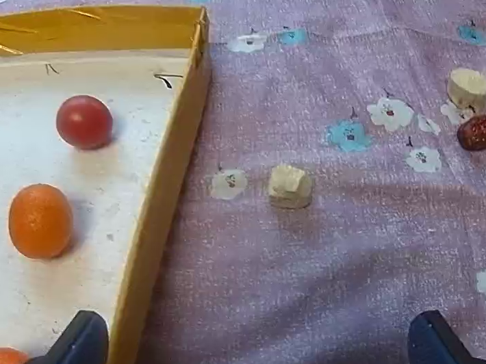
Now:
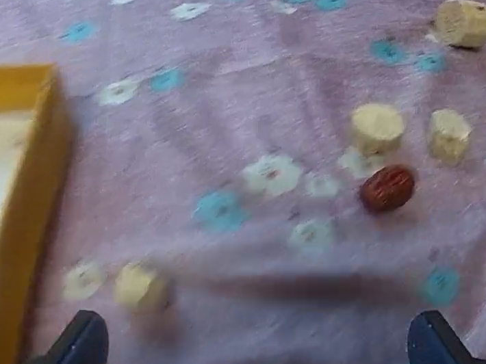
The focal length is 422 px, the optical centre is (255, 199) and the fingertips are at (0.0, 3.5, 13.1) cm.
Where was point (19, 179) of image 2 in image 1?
[183, 93]
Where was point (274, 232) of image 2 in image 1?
[395, 154]
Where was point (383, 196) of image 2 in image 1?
[477, 134]
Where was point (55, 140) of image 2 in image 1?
[204, 70]
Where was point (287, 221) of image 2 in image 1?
[405, 147]
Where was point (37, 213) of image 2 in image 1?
[192, 125]
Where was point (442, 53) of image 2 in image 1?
out of view
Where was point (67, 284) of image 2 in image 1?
[214, 186]
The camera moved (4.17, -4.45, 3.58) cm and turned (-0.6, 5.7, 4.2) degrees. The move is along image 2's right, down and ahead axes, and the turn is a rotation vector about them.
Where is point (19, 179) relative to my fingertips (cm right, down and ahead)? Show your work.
In image 1: (183, 93)
Lens distortion: too large to triangulate
Depth ≈ 15.7 cm
Right of the camera ≈ -9.9 cm
Down from the camera ≈ -0.8 cm
Offset = (right, down, depth) − fingertips = (-9.9, -0.8, 15.7) − (0.0, 3.5, 13.1) = (-9.9, -4.3, 2.6) cm
Between the fingers? no
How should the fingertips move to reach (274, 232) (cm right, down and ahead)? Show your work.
In image 1: (395, 154)
Lens distortion: small
Corrected for the turn = (395, 154) rotated by (0.6, -5.7, -4.2) degrees = (346, 142)
Parallax in y = 142 − 232 = -90 px
Pixels from centre = 142 − 199 = -57 px
Depth = (focal length × move down − pixels from centre × move ahead) / parallax = (422 × (-4.45) − (-57) × 3.58) / (-90) = (-1877.9 − (-204.06)) / (-90) = -1673.84 / (-90) = 18.6 cm
Right of the camera = (x − centre x) × depth / focal length = (274 − 255) × 18.6 / 422 = 0.8 cm
Down from the camera = (y − centre y) × depth / focal length = (232 − 199) × 18.6 / 422 = 1.5 cm
Offset = (right, down, depth) − fingertips = (0.8, 1.5, 18.6) − (0.0, 3.5, 13.1) = (0.8, -2.0, 5.5) cm
Between the fingers? no
